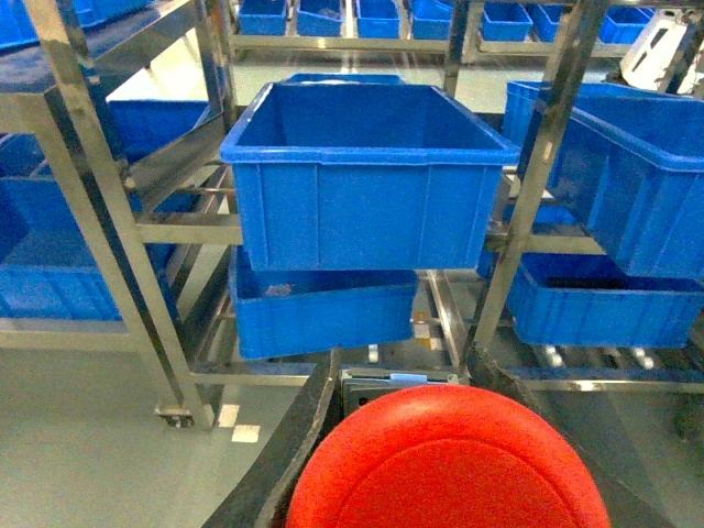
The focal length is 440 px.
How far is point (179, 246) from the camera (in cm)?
111.4
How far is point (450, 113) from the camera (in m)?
0.772
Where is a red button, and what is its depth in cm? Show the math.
Location: (451, 473)
Endpoints: (311, 455), (578, 455)
Span in pixels = 578 - 311 = 267 px
Real span: about 3.8 cm
Depth = focal length * real span / span in pixels = 440 * 3.8 / 267 = 6.3 cm
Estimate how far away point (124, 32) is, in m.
0.827
